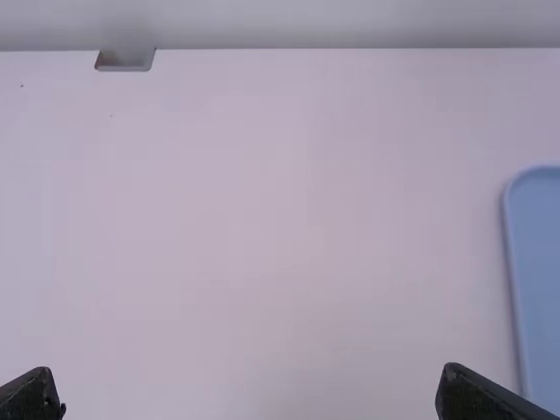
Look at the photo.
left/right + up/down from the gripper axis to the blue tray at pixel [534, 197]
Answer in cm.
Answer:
Right by 22.5 cm / down by 2.7 cm.
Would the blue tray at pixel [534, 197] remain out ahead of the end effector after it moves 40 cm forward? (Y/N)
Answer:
N.
